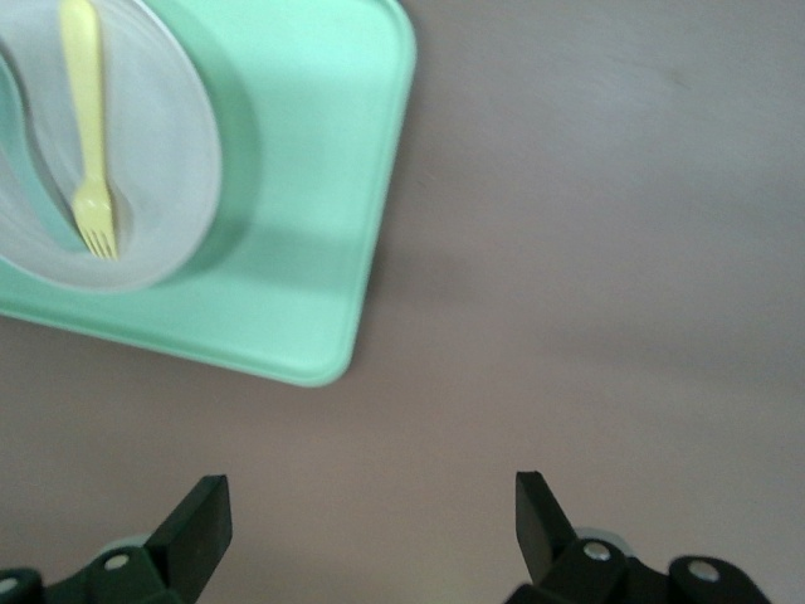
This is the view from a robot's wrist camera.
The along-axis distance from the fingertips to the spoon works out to 18 cm.
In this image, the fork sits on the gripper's left.
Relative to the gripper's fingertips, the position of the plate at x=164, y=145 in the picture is higher.
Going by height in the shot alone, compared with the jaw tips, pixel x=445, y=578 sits lower.
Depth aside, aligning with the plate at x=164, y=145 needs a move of 14 cm left and 14 cm up.
